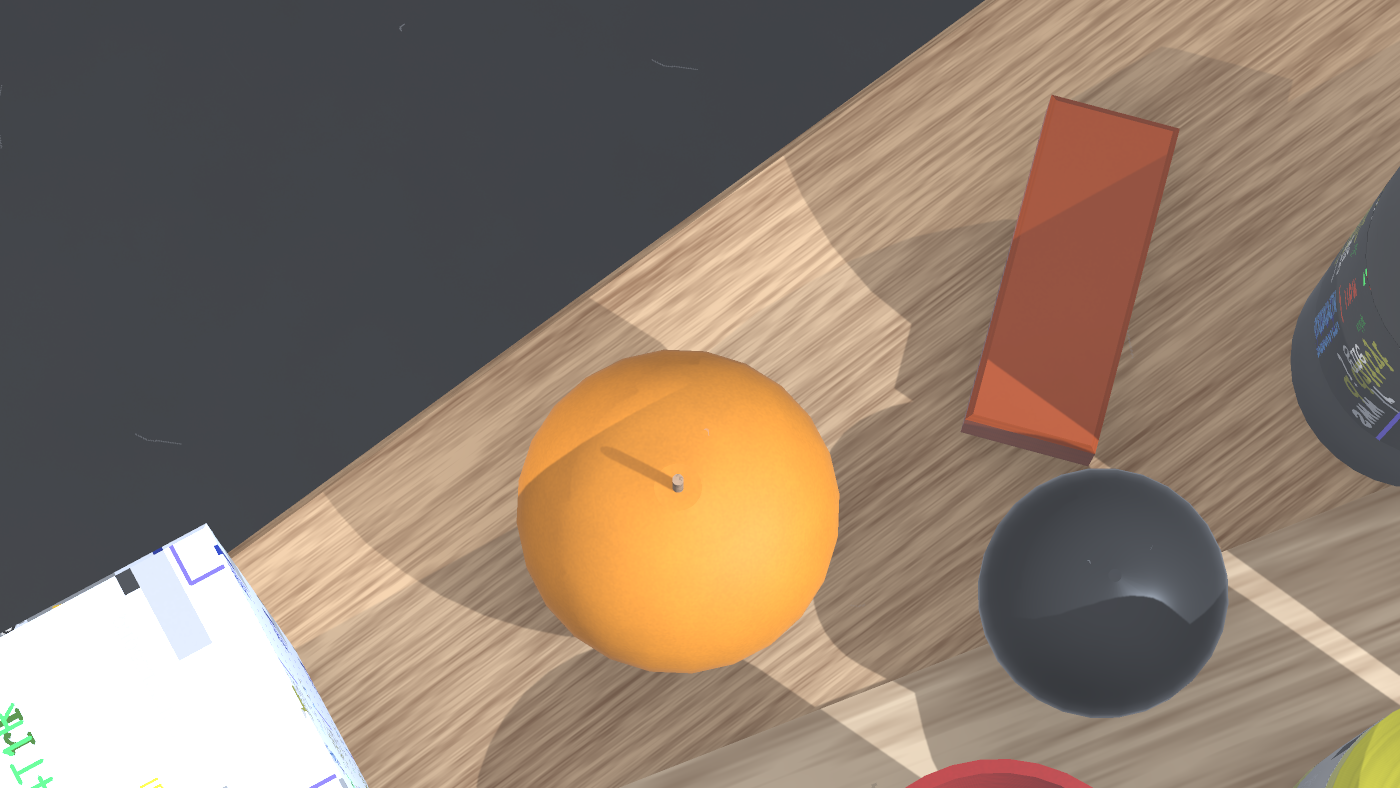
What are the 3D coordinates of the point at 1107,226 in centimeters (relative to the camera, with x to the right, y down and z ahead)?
(9.5, -3.9, 101.1)

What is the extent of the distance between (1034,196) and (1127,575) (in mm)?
104

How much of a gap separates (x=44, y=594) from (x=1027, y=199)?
86.1 cm

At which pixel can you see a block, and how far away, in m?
[1070, 280], 1.009 m

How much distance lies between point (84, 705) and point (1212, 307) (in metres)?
0.330

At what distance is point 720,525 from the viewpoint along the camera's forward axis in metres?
0.951

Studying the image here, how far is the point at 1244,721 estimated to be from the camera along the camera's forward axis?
3.309 feet

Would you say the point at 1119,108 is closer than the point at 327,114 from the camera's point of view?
Yes

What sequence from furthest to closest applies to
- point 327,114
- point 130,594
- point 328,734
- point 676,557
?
point 327,114 > point 676,557 > point 328,734 > point 130,594

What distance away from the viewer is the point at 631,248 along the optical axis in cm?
181.8

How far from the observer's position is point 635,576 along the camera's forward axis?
0.953 meters

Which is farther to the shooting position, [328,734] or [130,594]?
[328,734]

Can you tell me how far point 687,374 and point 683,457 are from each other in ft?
0.074

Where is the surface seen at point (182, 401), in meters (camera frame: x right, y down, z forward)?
(-0.216, 0.003, 1.805)

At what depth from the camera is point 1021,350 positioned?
100.6 centimetres

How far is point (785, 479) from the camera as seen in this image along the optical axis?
95.8 centimetres

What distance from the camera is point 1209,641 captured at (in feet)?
3.189

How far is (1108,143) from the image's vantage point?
1015 millimetres
